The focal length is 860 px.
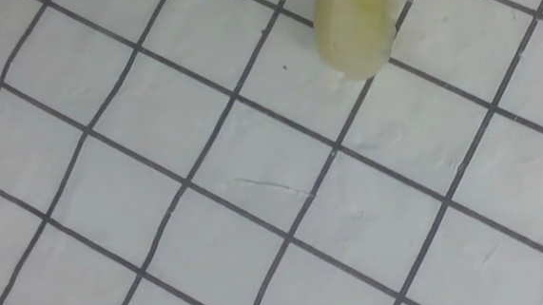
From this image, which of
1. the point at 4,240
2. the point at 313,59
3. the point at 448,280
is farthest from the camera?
the point at 4,240

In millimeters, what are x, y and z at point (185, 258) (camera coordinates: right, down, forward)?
(-33, 42, 347)

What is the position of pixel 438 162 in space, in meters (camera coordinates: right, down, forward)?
(0.063, 0.004, 0.323)

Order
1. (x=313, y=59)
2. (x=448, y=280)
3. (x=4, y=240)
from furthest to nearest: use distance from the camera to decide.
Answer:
(x=4, y=240) > (x=313, y=59) > (x=448, y=280)

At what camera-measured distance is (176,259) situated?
1.143ft

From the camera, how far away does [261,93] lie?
34.7 cm

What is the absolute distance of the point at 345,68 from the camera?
1.037 feet

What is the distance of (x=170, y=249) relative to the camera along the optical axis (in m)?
0.350

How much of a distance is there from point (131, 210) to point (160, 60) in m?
0.063

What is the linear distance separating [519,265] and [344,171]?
0.243ft

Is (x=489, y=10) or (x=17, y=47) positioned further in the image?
(x=17, y=47)

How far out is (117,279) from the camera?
355mm

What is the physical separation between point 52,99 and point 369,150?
0.138 m

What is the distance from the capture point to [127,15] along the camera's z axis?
1.212 feet

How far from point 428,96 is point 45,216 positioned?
0.540 ft

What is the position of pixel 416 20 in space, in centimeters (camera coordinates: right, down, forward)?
(5.7, -5.2, 33.3)

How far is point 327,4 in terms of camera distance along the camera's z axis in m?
0.320

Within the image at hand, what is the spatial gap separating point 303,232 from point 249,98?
0.191 feet

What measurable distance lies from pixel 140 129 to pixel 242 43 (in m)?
0.055

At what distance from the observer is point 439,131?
324mm

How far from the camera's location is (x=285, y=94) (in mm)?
344

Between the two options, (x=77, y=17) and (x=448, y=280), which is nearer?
(x=448, y=280)

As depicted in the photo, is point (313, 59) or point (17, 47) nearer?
point (313, 59)
